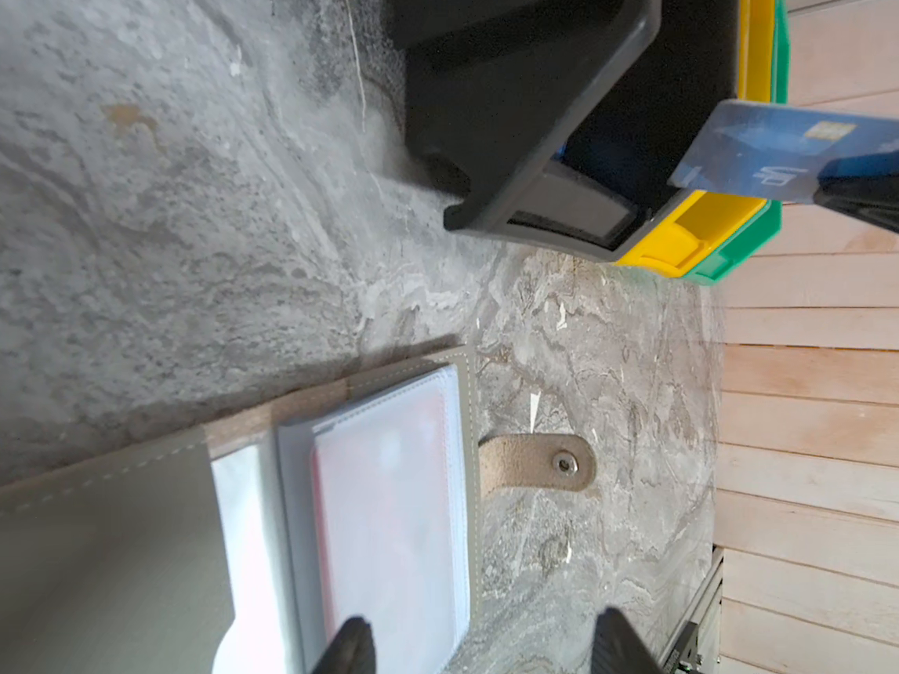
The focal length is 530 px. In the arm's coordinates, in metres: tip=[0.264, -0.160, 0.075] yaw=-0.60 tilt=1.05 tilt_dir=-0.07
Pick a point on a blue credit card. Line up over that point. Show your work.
Blue credit card: at (761, 150)
Where the gripper would land: (281, 571)
Error right in the picture ≈ 0.094 m
Error up in the picture ≈ 0.101 m
Picture right, in the arm's axes = (cos(yaw), sin(yaw)) = (cos(-0.60), sin(-0.60)) = (0.825, -0.565)
Picture up, in the arm's axes = (-sin(yaw), cos(yaw)) = (0.565, 0.825)
Move = error right × picture right + error up × picture up = 0.094 × (0.825, -0.565) + 0.101 × (0.565, 0.825) = (0.135, 0.030) m
New position = tip + move = (0.264, -0.160) + (0.135, 0.030) = (0.399, -0.130) m
Length of the move = √(0.135² + 0.030²) = 0.138 m
Lined up before moving (within 0.02 m)? 0.138 ≥ 0.02, so no
